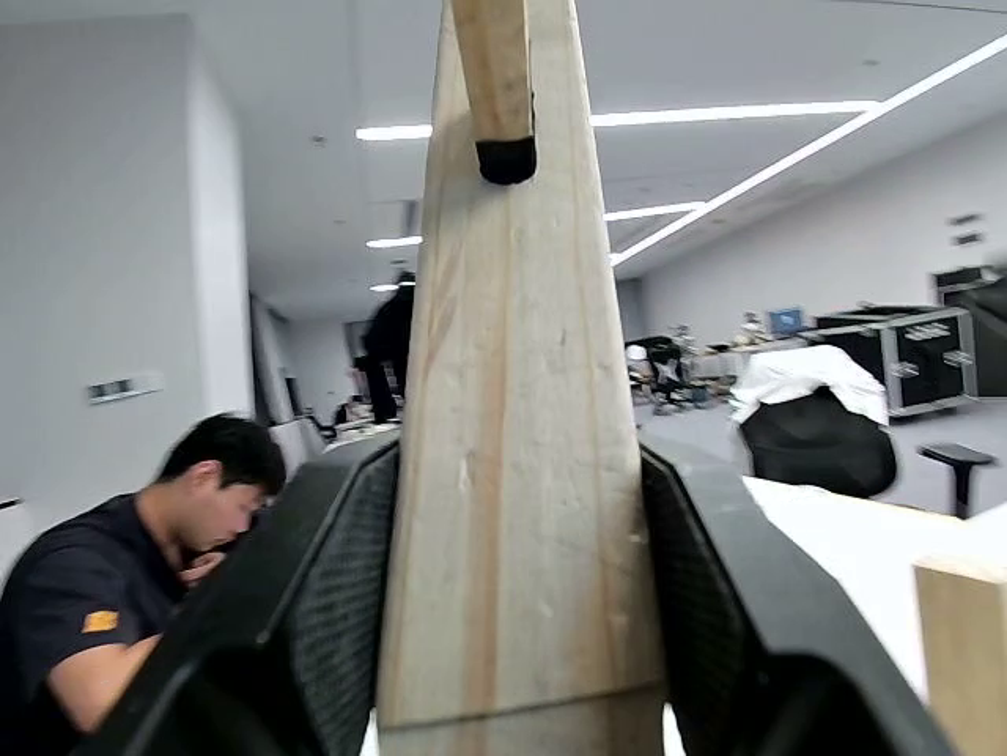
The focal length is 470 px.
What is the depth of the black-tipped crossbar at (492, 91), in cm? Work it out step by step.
Actual span ≈ 1.2 cm
Opposite edges: (468, 94), (531, 88)
Apparent span = sqrt((531 - 468)^2 + (94 - 88)^2) = 63 px
Distance = focal length * actual span / apparent span = 470 * 1.2 / 63 = 9.0 cm
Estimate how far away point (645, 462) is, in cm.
7.7
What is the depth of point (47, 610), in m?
0.670
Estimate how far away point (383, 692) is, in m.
0.065
